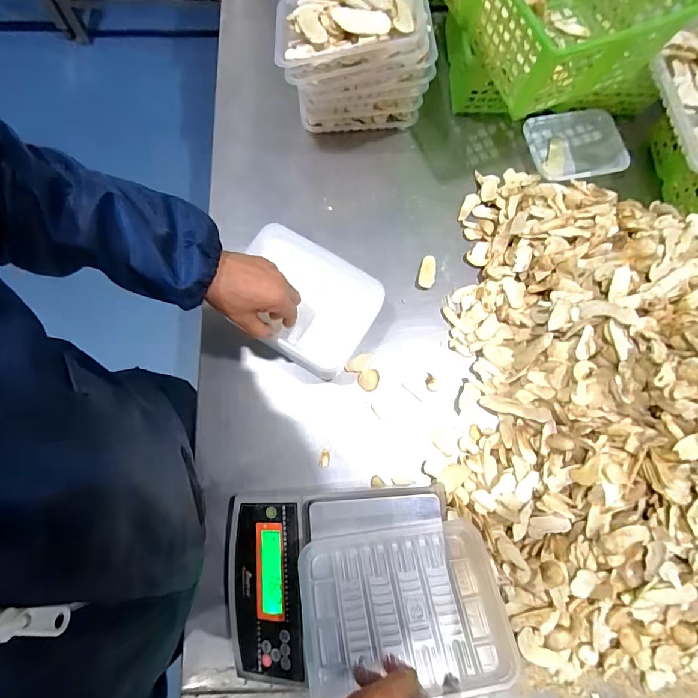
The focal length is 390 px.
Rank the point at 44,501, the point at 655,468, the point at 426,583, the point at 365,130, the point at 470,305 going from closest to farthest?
the point at 44,501 < the point at 426,583 < the point at 655,468 < the point at 470,305 < the point at 365,130

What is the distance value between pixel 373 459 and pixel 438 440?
0.089 meters

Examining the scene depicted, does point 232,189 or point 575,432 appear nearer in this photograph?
point 575,432

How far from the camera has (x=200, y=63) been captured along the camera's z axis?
1.547 meters

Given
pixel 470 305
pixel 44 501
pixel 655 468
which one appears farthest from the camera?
pixel 470 305

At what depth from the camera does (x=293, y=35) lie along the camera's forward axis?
513 mm

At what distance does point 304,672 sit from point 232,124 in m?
0.759

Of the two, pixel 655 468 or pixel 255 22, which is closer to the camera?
pixel 655 468

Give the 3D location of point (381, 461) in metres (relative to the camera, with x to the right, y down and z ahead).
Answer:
(0.041, 0.148, 0.511)

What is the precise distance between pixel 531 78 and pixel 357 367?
15.86 inches

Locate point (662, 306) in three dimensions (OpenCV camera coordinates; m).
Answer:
(0.343, -0.046, 0.458)

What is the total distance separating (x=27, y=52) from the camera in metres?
1.569

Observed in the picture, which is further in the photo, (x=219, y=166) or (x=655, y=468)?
(x=219, y=166)

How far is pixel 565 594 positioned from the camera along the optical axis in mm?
461

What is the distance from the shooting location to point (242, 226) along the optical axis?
58.3 cm

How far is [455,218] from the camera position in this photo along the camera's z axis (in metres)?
0.606

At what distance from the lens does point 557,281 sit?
1.693ft

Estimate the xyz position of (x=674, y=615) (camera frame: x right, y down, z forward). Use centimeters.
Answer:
(36.1, 29.8, 44.9)

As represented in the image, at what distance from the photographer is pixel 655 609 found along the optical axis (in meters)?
0.452

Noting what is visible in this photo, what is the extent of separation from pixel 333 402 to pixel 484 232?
331 millimetres

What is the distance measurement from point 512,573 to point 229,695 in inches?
14.12

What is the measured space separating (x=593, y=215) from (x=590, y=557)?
1.400 feet

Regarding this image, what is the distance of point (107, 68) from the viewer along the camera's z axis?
1582 mm
